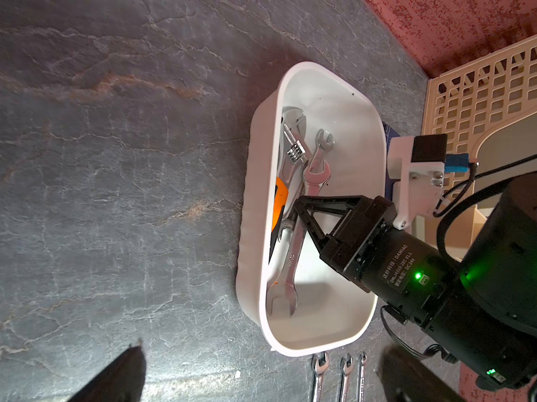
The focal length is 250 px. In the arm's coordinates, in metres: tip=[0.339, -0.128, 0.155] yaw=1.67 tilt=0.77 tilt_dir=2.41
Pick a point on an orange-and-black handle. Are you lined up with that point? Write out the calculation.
Orange-and-black handle: at (281, 191)
Spot straight below the gripper: (165, 283)
Offset right in the picture: about 0.120 m
Offset up in the picture: about 0.083 m
Picture right, in the arm's axes = (cos(yaw), sin(yaw)) = (cos(1.67), sin(1.67)) = (-0.099, 0.995)
Picture up, in the arm's axes = (-sin(yaw), cos(yaw)) = (-0.995, -0.099)
Move = offset right * picture right + offset up * picture up = 0.120 * (-0.099, 0.995) + 0.083 * (-0.995, -0.099) = (-0.094, 0.111) m
New position = tip + move = (0.339, -0.128) + (-0.094, 0.111) = (0.245, -0.017) m
Length of the move = sqrt((-0.094)^2 + 0.111^2) = 0.145 m
Lined up (within 0.02 m)? 0.145 >= 0.02, so no
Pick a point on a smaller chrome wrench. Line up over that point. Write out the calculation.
Smaller chrome wrench: at (362, 357)
Spot straight below the gripper: (165, 283)
Offset right in the picture: about 0.285 m
Offset up in the picture: about -0.143 m
Picture right, in the arm's axes = (cos(yaw), sin(yaw)) = (cos(1.67), sin(1.67)) = (-0.099, 0.995)
Picture up, in the arm's axes = (-sin(yaw), cos(yaw)) = (-0.995, -0.099)
Move = offset right * picture right + offset up * picture up = 0.285 * (-0.099, 0.995) + (-0.143) * (-0.995, -0.099) = (0.114, 0.298) m
New position = tip + move = (0.339, -0.128) + (0.114, 0.298) = (0.453, 0.170) m
Length of the move = sqrt(0.114^2 + 0.298^2) = 0.319 m
Already lined up (within 0.02 m)? 0.319 >= 0.02, so no
